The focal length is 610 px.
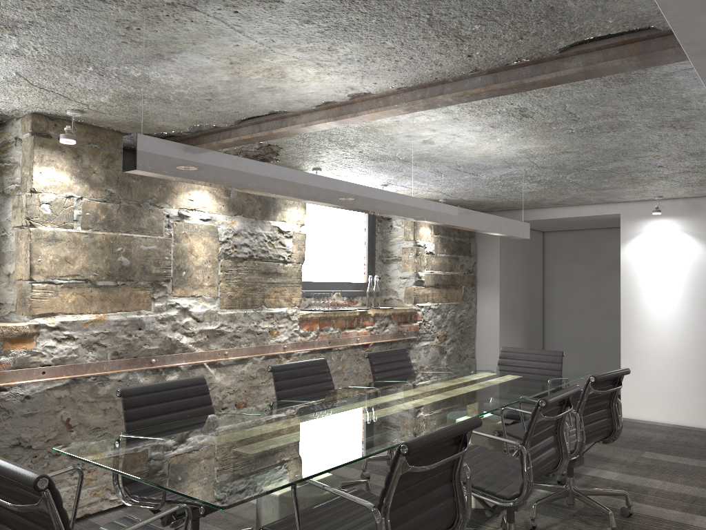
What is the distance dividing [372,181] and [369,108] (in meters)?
2.26

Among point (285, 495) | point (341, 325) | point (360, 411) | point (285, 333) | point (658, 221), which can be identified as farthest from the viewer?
point (658, 221)

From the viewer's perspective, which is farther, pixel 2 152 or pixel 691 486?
pixel 691 486

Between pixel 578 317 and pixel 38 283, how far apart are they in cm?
641

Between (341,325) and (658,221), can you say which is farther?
(658,221)

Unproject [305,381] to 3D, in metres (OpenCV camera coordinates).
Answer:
(-0.27, 0.67, 3.53)

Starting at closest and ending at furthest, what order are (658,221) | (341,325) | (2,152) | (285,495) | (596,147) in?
(285,495), (2,152), (596,147), (341,325), (658,221)

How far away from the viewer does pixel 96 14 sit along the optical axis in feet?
6.50

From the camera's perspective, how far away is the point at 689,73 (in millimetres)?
2459

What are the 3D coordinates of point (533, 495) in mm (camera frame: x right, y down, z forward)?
(1116, 1422, 3769)

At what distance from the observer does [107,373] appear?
3.35m

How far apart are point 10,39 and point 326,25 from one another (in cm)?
115

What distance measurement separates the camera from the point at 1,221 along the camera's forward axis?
328cm

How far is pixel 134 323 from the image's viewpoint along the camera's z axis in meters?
3.54

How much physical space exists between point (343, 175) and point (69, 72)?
8.43 feet

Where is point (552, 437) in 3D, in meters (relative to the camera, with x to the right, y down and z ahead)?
(0.92, 0.79, 2.81)

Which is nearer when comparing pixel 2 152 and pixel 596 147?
pixel 2 152

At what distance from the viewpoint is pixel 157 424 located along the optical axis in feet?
8.73

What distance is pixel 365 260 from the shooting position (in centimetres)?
602

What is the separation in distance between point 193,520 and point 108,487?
107 cm

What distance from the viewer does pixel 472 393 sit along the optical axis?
3.29 meters

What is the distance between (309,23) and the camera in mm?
2032

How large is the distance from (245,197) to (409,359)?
5.36ft
